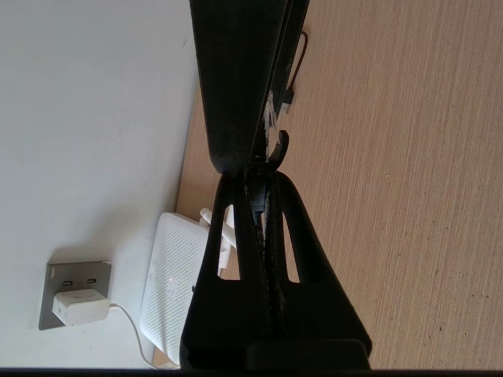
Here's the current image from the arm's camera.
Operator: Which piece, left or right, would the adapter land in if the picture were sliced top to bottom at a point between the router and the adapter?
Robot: left
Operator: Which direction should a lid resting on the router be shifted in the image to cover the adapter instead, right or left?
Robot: left
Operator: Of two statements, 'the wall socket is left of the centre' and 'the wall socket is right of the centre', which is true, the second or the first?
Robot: the first
